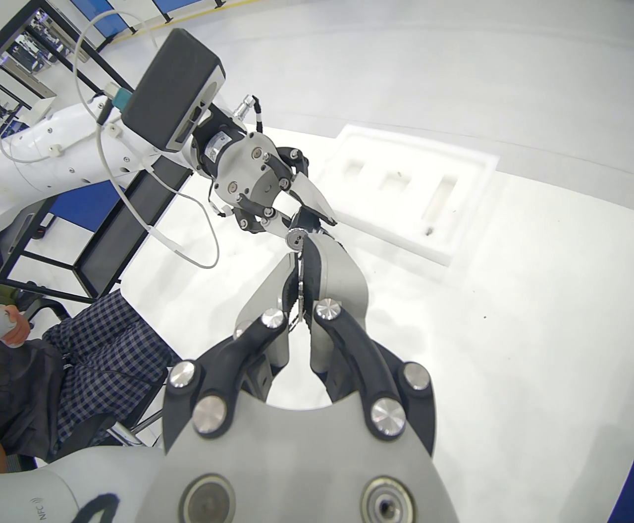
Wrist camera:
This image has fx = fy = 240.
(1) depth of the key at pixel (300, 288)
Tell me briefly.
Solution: 11.3cm from the camera.
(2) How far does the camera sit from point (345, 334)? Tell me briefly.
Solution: Looks like 8.0cm.
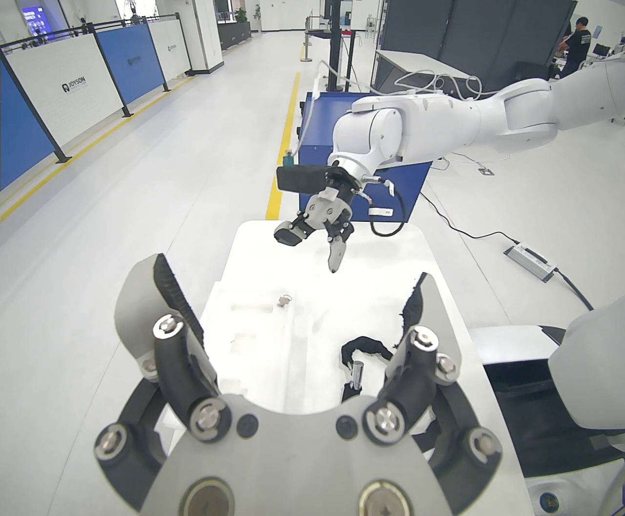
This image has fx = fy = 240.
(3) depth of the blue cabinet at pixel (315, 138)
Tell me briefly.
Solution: 72.8cm from the camera.
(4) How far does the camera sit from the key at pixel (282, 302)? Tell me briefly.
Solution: Looks like 53.6cm.
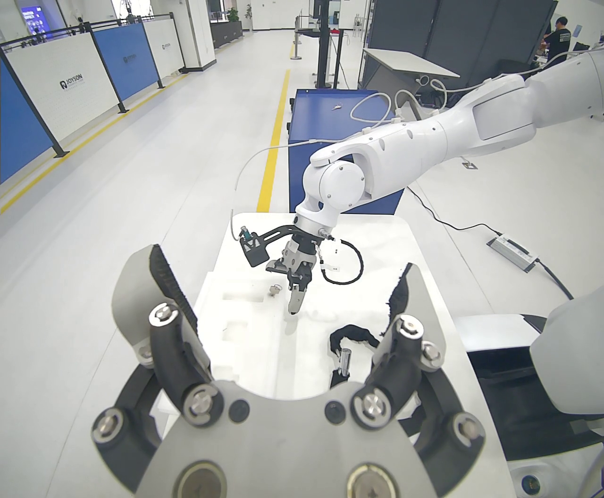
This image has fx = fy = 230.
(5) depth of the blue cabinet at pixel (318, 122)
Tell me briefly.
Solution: 81.0cm from the camera.
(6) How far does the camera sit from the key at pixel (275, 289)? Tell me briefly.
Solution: Looks like 54.0cm.
